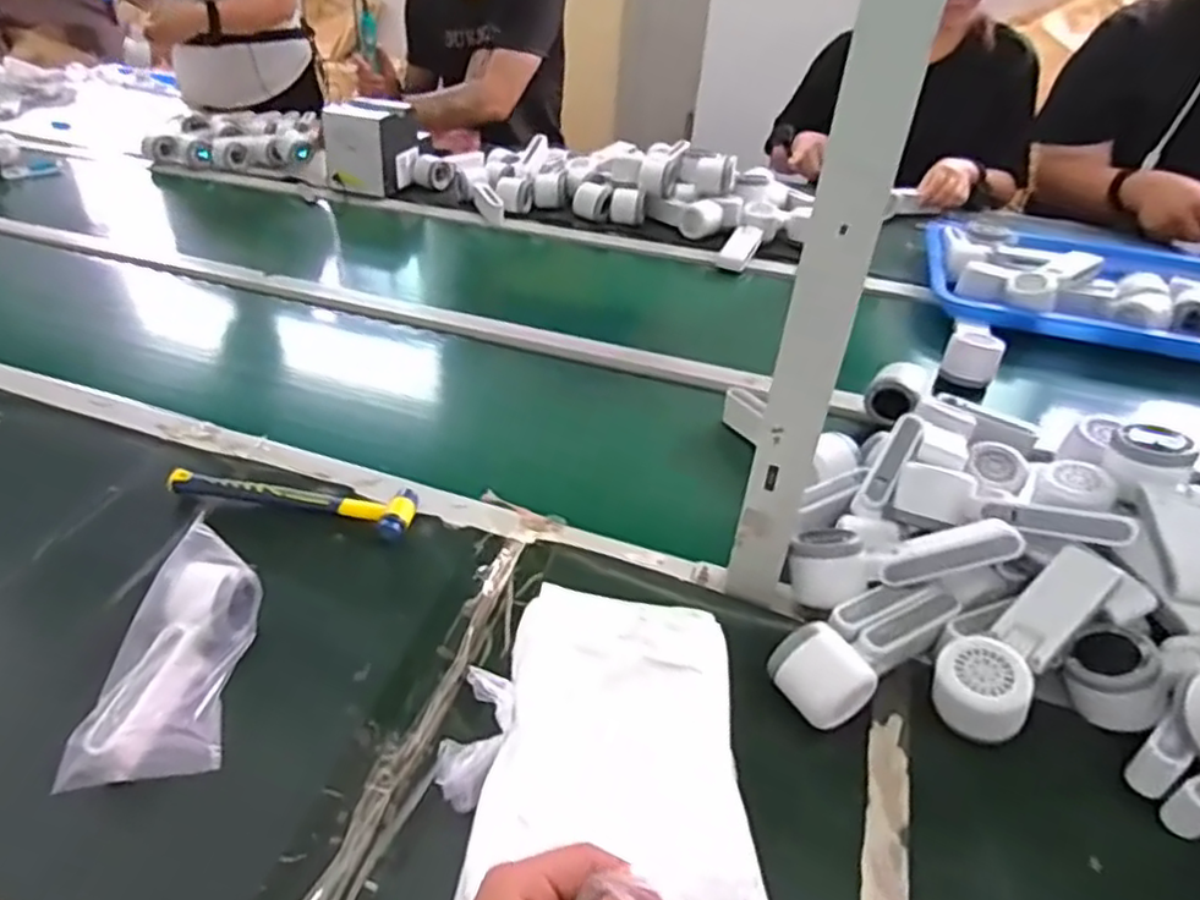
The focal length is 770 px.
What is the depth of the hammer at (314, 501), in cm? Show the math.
Edges: (169, 490), (415, 519)
Real size parallel to the image plane ≈ 24.0 cm
Size in the image = √((415 - 169)² + (519 - 490)²) = 248 px
Distance = focal length · real size / size in the image = 770 · 24.0 / 248 = 74.5 cm
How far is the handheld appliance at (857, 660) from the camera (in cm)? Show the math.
Edges: (800, 716), (940, 585)
Real size parallel to the image plane ≈ 14.5 cm
Size in the image = √((940 - 800)² + (716 - 585)²) = 192 px
Distance = focal length · real size / size in the image = 770 · 14.5 / 192 = 58.2 cm
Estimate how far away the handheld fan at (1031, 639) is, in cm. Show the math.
Edges: (1076, 545), (951, 731)
Real size parallel to the image plane ≈ 16.3 cm
Size in the image = √((1076 - 951)² + (731 - 545)²) = 224 px
Distance = focal length · real size / size in the image = 770 · 16.3 / 224 = 56.0 cm
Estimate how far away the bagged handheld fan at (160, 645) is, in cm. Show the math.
Edges: (201, 517), (54, 792)
Real size parallel to the image plane ≈ 22.7 cm
Size in the image = √((201 - 54)² + (792 - 517)²) = 312 px
Distance = focal length · real size / size in the image = 770 · 22.7 / 312 = 56.0 cm
